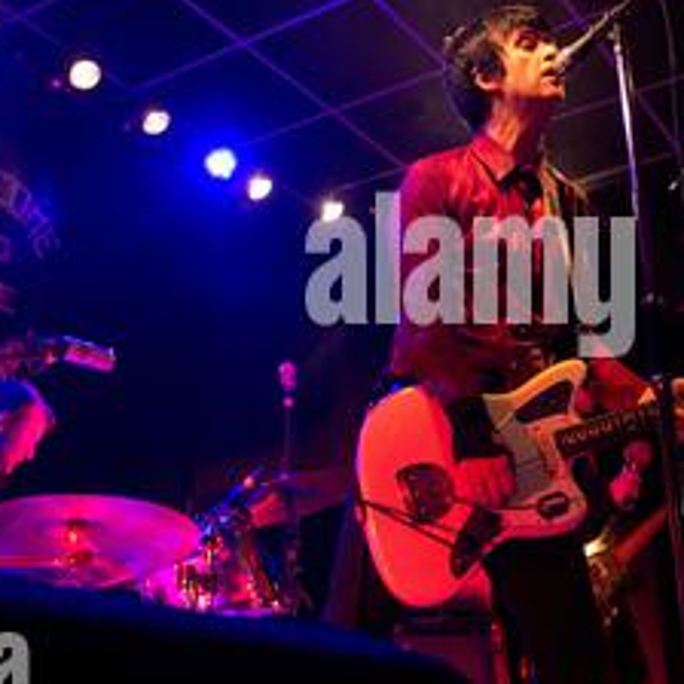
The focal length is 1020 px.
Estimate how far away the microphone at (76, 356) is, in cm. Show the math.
Edges: (40, 345), (116, 360)
Real size parallel to the image plane ≈ 22.5 cm
Size in the image = √((116 - 40)² + (360 - 345)²) = 77 px
Distance from the camera = focal length × real size / size in the image = 1020 × 22.5 / 77 = 298.1 cm
